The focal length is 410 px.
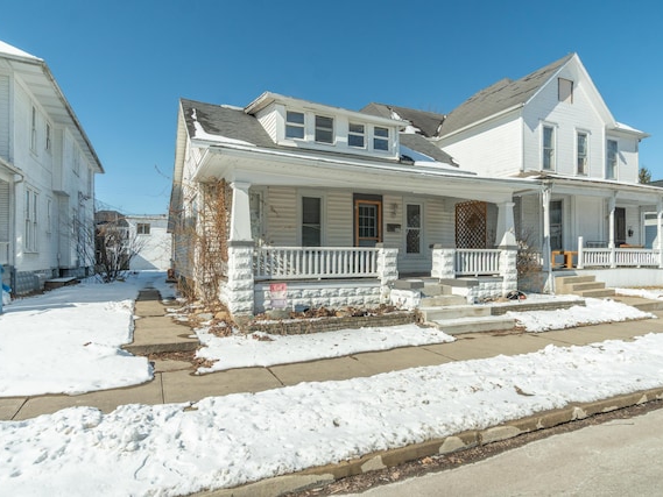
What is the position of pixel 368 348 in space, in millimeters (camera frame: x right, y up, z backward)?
(603, -1617, -6563)

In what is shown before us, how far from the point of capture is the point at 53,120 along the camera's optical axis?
15320 mm

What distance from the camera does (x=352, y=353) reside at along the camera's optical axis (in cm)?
633

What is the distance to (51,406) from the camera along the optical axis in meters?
4.13

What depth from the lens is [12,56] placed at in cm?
1066

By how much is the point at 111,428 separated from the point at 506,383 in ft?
13.7

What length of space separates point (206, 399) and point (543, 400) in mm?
3553

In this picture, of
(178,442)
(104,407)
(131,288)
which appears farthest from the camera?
(131,288)

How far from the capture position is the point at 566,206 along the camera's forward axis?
15.3 metres

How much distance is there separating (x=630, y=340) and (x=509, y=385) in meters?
4.09

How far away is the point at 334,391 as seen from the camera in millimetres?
4539

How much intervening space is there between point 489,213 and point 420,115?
23.4 feet

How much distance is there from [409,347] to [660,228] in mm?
14097

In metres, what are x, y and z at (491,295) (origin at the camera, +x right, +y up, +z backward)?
(4.12, -1.20, -10.41)

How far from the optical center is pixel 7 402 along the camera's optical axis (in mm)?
4233

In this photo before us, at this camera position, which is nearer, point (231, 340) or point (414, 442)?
point (414, 442)

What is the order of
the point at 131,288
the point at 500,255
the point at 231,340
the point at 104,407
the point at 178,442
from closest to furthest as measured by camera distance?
1. the point at 178,442
2. the point at 104,407
3. the point at 231,340
4. the point at 500,255
5. the point at 131,288

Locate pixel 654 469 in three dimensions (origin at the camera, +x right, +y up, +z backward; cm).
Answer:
(258, -177, -320)

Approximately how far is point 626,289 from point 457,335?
354 inches

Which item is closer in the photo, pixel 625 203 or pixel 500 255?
pixel 500 255

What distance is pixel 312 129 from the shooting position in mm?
11608

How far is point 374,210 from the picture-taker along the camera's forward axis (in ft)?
41.7

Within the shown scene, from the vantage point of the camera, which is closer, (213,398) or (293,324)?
(213,398)
